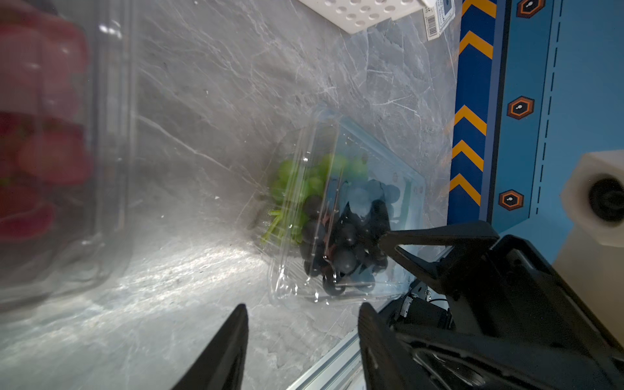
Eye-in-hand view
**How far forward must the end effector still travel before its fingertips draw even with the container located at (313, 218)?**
7.9 cm

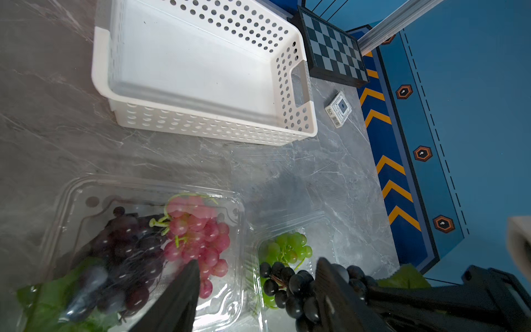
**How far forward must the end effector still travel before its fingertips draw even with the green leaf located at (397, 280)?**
4.6 cm

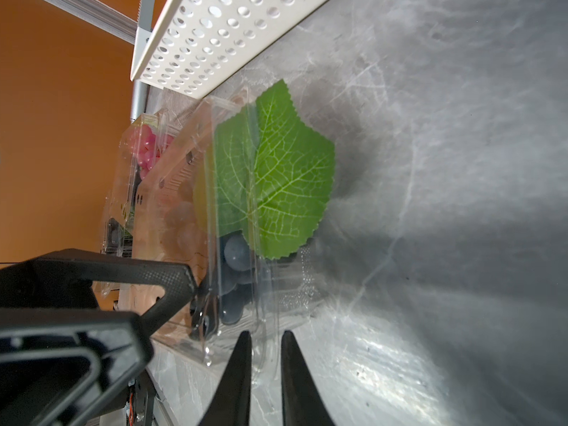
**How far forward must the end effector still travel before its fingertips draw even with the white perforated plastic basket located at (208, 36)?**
17.9 cm

